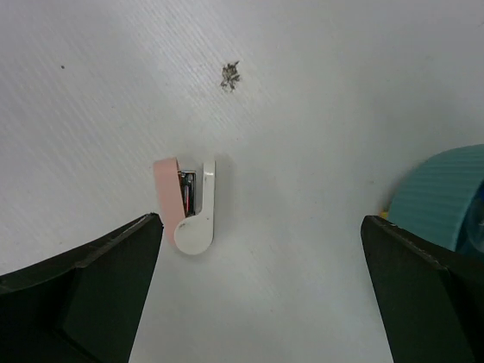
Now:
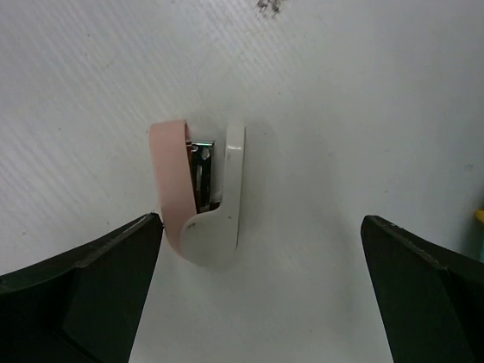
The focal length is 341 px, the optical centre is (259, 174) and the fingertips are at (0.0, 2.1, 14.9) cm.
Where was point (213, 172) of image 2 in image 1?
[195, 191]
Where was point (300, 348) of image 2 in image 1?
[265, 327]
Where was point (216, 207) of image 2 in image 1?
[198, 213]
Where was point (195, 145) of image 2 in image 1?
[183, 172]
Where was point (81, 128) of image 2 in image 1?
[105, 167]
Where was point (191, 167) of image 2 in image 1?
[181, 187]
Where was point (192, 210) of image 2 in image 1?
[183, 216]
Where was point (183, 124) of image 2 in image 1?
[174, 160]
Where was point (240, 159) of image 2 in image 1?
[213, 180]
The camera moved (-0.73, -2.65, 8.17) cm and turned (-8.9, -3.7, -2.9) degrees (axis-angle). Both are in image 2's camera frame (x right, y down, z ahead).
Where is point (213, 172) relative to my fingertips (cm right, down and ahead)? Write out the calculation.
Same point in image 1: (195, 191)
Lens distortion: small
Corrected for the turn = (195, 191) rotated by (8.9, 3.7, 2.9) degrees = (218, 135)
Disparity in y = 135 − 172 = -37 px
Pixels from centre = 135 − 174 = -39 px
Depth = (focal length × move down − pixels from centre × move ahead) / disparity = (341 × (-2.65) − (-39) × 8.17) / (-37) = (-903.65 − (-318.63)) / (-37) = -585.02 / (-37) = 15.8 cm
Right of the camera = (x − centre x) × depth / focal length = (213 − 259) × 15.8 / 341 = -2.1 cm
Down from the camera = (y − centre y) × depth / focal length = (172 − 174) × 15.8 / 341 = -0.1 cm
Offset = (right, down, depth) − fingertips = (-2.1, -0.1, 15.8) − (0.0, 2.1, 14.9) = (-2.1, -2.2, 0.9) cm
Would the fingertips close on that exact spot? no
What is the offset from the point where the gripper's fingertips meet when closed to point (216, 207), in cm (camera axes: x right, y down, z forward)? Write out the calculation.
Same point in image 1: (198, 213)
Lens distortion: small
Corrected for the turn = (198, 213) rotated by (8.9, 3.7, 2.9) degrees = (220, 157)
Disparity in y = 157 − 207 = -50 px
Pixels from centre = 157 − 174 = -17 px
Depth = (focal length × move down − pixels from centre × move ahead) / disparity = (341 × (-2.65) − (-17) × 8.17) / (-50) = (-903.65 − (-138.89)) / (-50) = -764.76 / (-50) = 15.3 cm
Right of the camera = (x − centre x) × depth / focal length = (216 − 259) × 15.3 / 341 = -1.9 cm
Down from the camera = (y − centre y) × depth / focal length = (207 − 174) × 15.3 / 341 = 1.5 cm
Offset = (right, down, depth) − fingertips = (-1.9, 1.5, 15.3) − (0.0, 2.1, 14.9) = (-1.9, -0.6, 0.4) cm
Would the fingertips close on that exact spot? maybe
